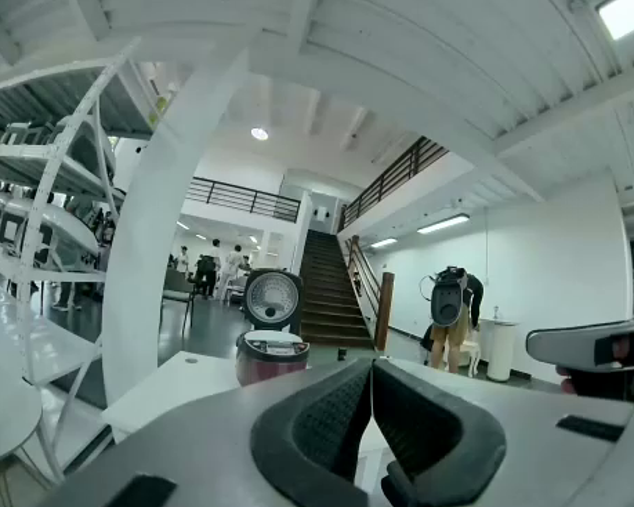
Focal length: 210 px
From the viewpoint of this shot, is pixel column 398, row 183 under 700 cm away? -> Yep
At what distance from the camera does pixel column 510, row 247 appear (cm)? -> It's about 216.1 cm away.
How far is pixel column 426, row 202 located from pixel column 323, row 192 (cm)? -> They're about 433.9 cm apart.
